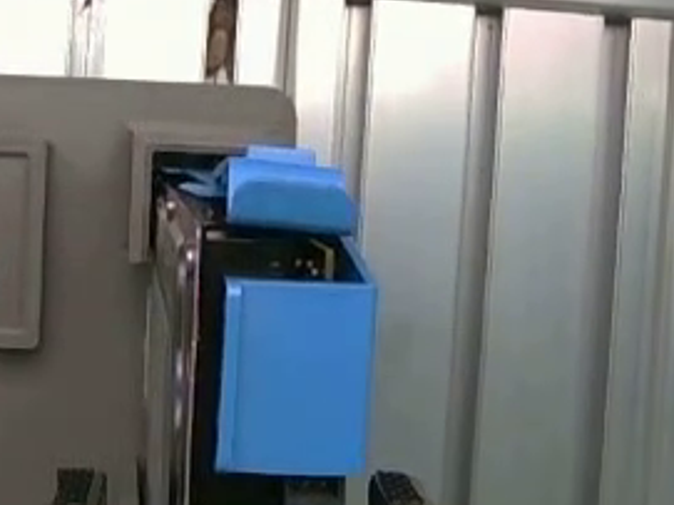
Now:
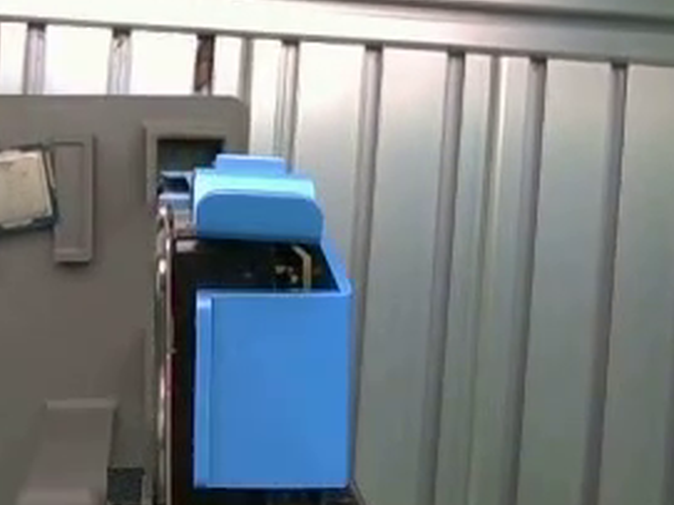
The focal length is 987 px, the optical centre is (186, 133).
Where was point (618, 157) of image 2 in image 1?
out of view
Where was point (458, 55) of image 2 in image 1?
[615, 18]
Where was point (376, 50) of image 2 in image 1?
[487, 10]
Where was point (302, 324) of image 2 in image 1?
moved
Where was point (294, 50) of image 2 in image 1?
[359, 9]
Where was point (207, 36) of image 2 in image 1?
out of view
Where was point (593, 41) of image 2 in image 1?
out of view
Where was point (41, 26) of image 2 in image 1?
out of view
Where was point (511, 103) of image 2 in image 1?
out of view
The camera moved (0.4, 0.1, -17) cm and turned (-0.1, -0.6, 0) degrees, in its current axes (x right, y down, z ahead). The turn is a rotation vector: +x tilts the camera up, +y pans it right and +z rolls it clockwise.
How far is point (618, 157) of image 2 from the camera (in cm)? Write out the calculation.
In image 1: out of view, so can't triangulate
Depth ≈ 46.8 cm
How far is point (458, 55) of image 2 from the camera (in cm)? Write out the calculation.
In image 1: (615, 18)
Lens distortion: small
Without the rotation = (615, 18) rotated by (0.1, 0.6, 0) degrees = (627, 16)
Parallax in x = 627 - 458 = 169 px
Pixels from centre = 627 - 186 = 441 px
Depth = (focal length × move right - pixels from centre × move ahead) / parallax = (987 × 0.4 - 441 × (-17)) / 169 = (394.8 - (-7497)) / 169 = 7891.8 / 169 = 46.7 cm
